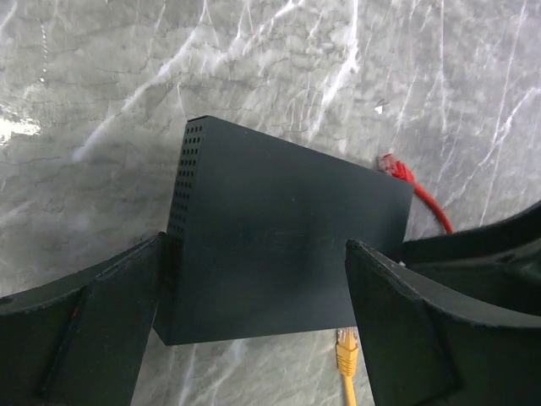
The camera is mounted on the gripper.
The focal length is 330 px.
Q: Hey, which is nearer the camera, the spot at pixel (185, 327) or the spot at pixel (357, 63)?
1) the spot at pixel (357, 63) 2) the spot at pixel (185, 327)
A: 2
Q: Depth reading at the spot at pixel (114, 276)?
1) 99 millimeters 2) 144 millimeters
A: 1
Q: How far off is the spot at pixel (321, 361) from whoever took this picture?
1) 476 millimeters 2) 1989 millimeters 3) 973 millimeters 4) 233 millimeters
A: 4
